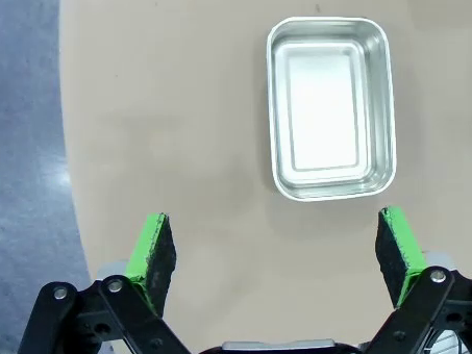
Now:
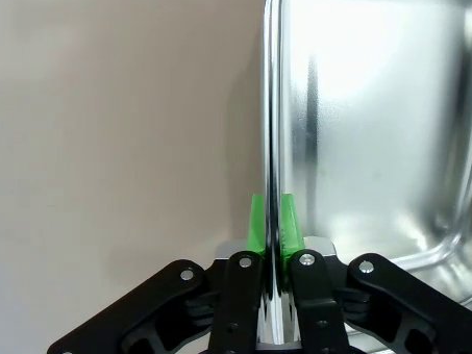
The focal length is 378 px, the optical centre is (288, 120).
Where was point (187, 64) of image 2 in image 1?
[242, 88]
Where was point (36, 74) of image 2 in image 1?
[183, 95]
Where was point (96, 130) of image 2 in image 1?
[207, 116]
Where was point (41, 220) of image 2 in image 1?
[174, 164]
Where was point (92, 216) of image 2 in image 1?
[201, 158]
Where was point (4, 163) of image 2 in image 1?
[161, 135]
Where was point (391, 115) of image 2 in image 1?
[326, 104]
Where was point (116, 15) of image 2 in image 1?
[216, 72]
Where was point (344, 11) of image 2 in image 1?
[298, 65]
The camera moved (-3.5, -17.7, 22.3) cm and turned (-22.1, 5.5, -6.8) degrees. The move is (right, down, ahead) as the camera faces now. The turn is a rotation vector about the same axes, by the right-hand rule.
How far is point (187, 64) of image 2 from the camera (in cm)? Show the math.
Same point in image 1: (242, 88)
Lens distortion: small
Without the rotation = (242, 88) rotated by (22.1, -5.5, 6.8) degrees = (211, -83)
Disparity in y = -83 - 64 = -147 px
Pixels from centre = -83 - 120 = -203 px
Depth = (focal length · move down - pixels from centre · move ahead) / disparity = (378 · (-17.7) - (-203) · 22.3) / (-147) = (-6690.6 - (-4526.9)) / (-147) = -2163.7 / (-147) = 14.7 cm
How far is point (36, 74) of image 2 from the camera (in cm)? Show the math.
Same point in image 1: (183, 95)
Lens distortion: too large to triangulate
Estimated depth ≈ 13.8 cm
